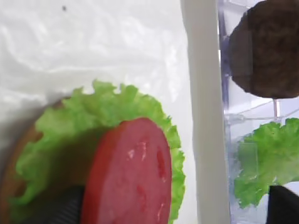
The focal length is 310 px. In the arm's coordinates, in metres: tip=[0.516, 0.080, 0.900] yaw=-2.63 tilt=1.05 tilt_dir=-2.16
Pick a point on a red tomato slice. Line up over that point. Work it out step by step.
Red tomato slice: at (126, 207)
Where the gripper would land: (138, 202)
Gap right in the picture ≈ -0.009 m
Gap up in the picture ≈ -0.001 m
Picture right, in the arm's axes = (cos(yaw), sin(yaw)) = (cos(-2.63), sin(-2.63)) = (-0.872, -0.490)
Picture up, in the arm's axes = (-sin(yaw), cos(yaw)) = (0.490, -0.872)
Move = gap right · picture right + gap up · picture up = -0.009 · (-0.872, -0.490) + (-0.001) · (0.490, -0.872) = (0.007, 0.005) m
New position = tip + move = (0.516, 0.080) + (0.007, 0.005) = (0.523, 0.085) m
Length of the move = √(0.007² + 0.005²) = 0.009 m
Lined up already (within 0.02 m)? 0.009 < 0.02, so yes
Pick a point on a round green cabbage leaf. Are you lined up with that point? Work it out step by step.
Round green cabbage leaf: at (58, 126)
Where the gripper would land: (138, 202)
Gap right in the picture ≈ -0.022 m
Gap up in the picture ≈ 0.033 m
Picture right, in the arm's axes = (cos(yaw), sin(yaw)) = (cos(-2.63), sin(-2.63)) = (-0.872, -0.490)
Picture up, in the arm's axes = (-sin(yaw), cos(yaw)) = (0.490, -0.872)
Move = gap right · picture right + gap up · picture up = -0.022 · (-0.872, -0.490) + 0.033 · (0.490, -0.872) = (0.035, -0.018) m
New position = tip + move = (0.516, 0.080) + (0.035, -0.018) = (0.551, 0.062) m
Length of the move = √(0.035² + (-0.018)²) = 0.039 m
Lined up (within 0.02 m)? 0.039 ≥ 0.02, so no
